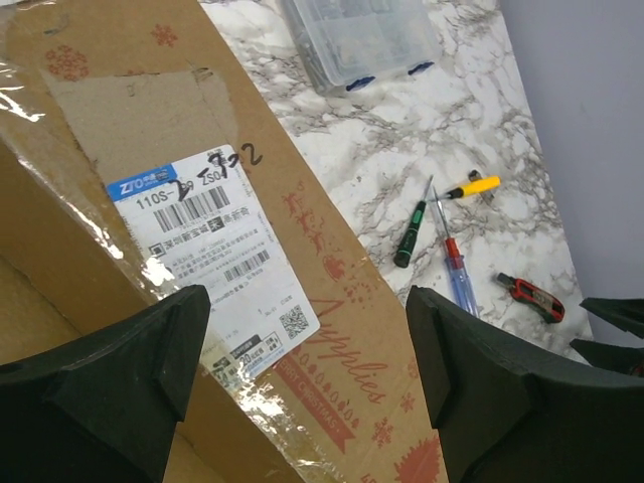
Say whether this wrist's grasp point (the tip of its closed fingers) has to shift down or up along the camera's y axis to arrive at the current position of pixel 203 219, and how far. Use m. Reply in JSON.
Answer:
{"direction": "up", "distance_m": 0.034}

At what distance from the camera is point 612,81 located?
25.37 inches

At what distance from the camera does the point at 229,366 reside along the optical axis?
22.1cm

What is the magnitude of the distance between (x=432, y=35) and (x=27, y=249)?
51.0 cm

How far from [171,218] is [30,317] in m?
0.134

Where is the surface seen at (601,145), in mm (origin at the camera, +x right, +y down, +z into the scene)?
(477, -175, 674)

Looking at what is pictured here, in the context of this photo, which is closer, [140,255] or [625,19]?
[140,255]

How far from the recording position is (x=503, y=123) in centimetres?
66.6

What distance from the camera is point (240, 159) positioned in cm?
24.4

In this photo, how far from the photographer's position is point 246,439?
24.2 centimetres

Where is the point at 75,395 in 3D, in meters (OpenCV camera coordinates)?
(-0.045, 0.027, 0.070)

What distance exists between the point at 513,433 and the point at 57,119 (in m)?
0.227

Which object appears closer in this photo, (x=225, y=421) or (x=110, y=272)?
(x=110, y=272)

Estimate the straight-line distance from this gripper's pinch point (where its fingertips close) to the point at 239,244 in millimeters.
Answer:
99

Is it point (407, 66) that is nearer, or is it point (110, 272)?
point (110, 272)

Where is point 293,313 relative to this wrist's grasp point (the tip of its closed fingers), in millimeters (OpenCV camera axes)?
(-13, 23, 99)

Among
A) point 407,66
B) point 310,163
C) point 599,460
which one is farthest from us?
point 407,66

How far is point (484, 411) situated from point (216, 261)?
175 millimetres

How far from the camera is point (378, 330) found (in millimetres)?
285

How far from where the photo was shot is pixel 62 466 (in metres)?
0.070

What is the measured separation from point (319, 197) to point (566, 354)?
607 mm

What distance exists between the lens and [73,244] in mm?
205

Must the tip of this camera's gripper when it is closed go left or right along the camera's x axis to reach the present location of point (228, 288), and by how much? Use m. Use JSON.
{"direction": "left", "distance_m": 0.049}

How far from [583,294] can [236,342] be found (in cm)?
74.1

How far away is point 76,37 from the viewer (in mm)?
202

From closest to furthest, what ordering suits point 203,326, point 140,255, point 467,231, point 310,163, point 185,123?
point 203,326
point 140,255
point 185,123
point 310,163
point 467,231

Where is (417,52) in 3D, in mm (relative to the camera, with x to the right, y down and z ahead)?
(116, -245, 495)
